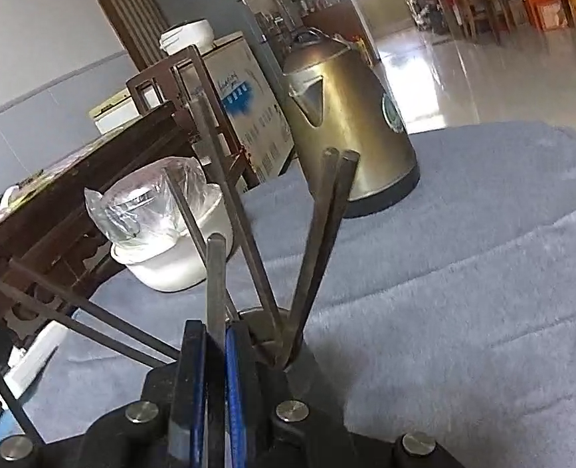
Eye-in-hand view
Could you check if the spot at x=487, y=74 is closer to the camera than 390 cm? yes
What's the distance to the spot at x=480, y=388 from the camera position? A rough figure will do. 25 cm
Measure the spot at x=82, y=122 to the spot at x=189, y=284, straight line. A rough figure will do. 174 cm
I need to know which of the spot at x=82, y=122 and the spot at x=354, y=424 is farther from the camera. the spot at x=82, y=122
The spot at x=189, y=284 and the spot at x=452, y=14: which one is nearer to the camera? the spot at x=189, y=284
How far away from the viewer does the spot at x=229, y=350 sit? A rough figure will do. 11 cm
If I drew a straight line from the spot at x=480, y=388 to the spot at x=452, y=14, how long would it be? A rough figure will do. 433 cm
